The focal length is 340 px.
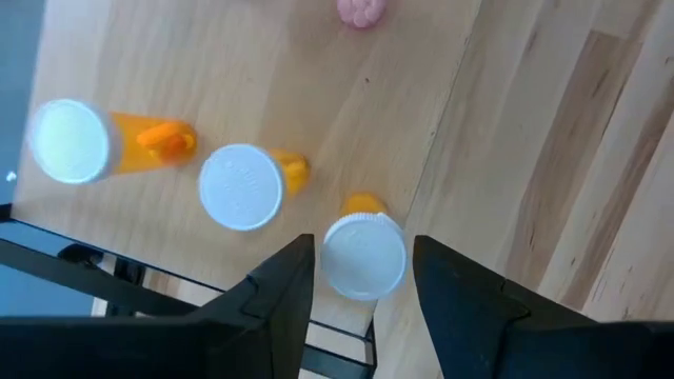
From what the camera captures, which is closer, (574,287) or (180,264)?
(180,264)

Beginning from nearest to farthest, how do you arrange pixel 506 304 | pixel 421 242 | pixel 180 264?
pixel 506 304, pixel 421 242, pixel 180 264

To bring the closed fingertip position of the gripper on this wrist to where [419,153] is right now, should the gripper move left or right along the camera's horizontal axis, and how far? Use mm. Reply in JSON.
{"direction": "right", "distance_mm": 27}

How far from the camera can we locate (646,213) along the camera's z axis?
29.2cm

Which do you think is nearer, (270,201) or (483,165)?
(270,201)

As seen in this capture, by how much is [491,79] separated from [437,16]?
166 millimetres

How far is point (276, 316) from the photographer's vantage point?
2.42 inches

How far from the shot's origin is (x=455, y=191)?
303 millimetres

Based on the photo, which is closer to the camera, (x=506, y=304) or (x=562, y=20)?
(x=506, y=304)

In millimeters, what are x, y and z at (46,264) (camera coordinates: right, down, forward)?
(-128, 32, 148)

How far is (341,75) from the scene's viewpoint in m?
0.154

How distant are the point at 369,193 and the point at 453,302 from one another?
0.289 feet

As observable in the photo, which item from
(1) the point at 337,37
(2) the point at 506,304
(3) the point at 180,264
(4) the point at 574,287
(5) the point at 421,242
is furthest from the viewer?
(4) the point at 574,287

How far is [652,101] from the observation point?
0.918 feet

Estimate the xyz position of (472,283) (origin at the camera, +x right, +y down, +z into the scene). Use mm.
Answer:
(28, 19, 72)

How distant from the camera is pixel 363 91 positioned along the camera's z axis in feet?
0.507

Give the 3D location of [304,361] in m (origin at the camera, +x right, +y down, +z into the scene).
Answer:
(-0.015, 0.072, 0.144)

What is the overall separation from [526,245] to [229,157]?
11.45 inches

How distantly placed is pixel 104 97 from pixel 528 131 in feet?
0.997

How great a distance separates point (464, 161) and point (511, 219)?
0.220ft

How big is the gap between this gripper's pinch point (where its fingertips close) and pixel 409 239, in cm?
21.1

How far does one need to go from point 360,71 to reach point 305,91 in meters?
0.026

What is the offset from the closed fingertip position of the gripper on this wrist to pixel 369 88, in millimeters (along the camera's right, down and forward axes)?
(3, -66, 45)

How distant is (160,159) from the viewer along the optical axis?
14.7cm

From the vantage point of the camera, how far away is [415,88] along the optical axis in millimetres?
152

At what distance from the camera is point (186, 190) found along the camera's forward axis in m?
0.170

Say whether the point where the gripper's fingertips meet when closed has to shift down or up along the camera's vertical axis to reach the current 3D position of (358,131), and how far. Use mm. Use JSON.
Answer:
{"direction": "up", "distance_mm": 47}
